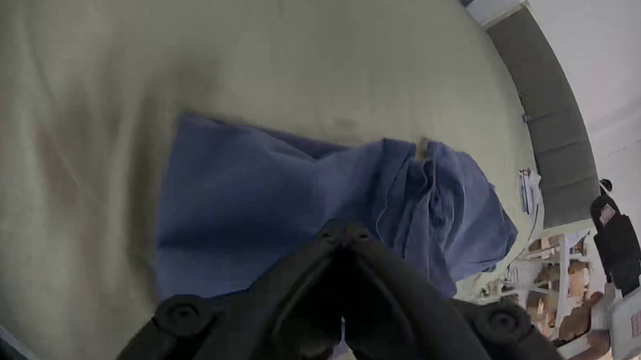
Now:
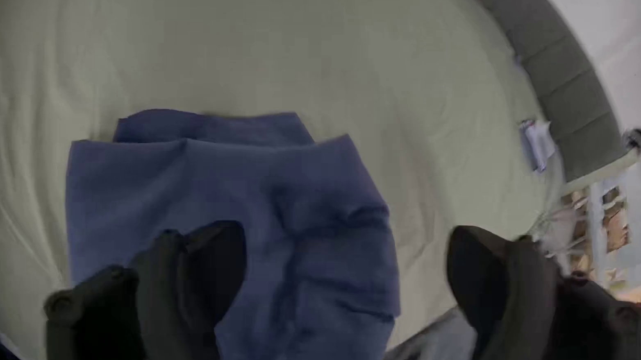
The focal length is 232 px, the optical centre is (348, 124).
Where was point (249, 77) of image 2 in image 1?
[399, 102]
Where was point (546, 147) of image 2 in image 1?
[535, 195]
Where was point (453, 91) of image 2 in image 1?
[486, 138]
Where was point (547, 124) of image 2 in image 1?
[539, 177]
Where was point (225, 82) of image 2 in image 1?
[387, 102]
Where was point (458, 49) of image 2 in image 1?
[489, 104]
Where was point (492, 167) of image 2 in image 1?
[500, 201]
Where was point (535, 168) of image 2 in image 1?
[525, 210]
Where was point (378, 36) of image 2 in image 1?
[453, 86]
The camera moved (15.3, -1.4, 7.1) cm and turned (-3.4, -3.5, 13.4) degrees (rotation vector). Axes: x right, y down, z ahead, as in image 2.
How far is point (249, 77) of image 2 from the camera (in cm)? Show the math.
In image 1: (399, 102)
Lens distortion: too large to triangulate
Estimated depth: about 19.1 cm
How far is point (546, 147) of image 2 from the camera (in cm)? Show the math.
In image 1: (535, 195)
Lens distortion: too large to triangulate
Estimated depth: about 56.8 cm
